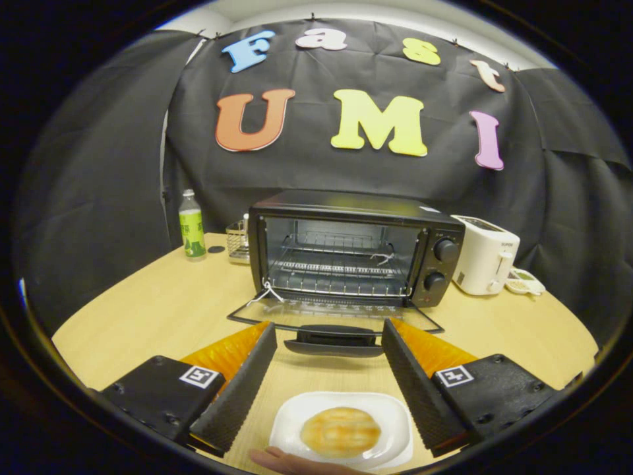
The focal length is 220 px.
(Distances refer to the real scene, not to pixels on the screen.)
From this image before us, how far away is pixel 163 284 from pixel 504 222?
47.99 inches

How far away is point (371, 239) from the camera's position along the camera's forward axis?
0.512m

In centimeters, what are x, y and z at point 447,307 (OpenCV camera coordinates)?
(26.2, 15.9, 35.6)

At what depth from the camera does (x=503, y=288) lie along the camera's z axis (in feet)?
1.288

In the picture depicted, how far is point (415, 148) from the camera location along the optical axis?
659mm

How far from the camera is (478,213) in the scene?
676 mm

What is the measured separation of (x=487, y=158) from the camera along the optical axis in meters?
0.599

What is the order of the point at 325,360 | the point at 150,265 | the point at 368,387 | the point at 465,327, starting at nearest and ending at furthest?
the point at 368,387
the point at 325,360
the point at 465,327
the point at 150,265

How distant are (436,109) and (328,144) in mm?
495

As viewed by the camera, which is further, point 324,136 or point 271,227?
point 324,136

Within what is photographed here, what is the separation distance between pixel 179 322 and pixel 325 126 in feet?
2.535

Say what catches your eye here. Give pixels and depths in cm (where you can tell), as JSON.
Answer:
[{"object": "black toaster oven", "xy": [358, 247], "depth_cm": 51.6}, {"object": "small white dish", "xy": [524, 282]}, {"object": "green bottle", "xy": [192, 225], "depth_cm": 49.0}, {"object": "white toaster", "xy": [486, 254], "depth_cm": 33.8}, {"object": "small wire basket", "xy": [238, 241]}, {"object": "wire rack", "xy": [335, 270]}]

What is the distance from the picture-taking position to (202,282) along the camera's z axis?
1.431 feet

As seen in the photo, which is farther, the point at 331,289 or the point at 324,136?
the point at 324,136

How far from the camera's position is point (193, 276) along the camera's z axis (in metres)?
0.459

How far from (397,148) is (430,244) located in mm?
543

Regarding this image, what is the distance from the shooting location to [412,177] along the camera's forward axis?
26.50 inches

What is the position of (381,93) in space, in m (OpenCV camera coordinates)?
(0.242, -0.662, 0.642)
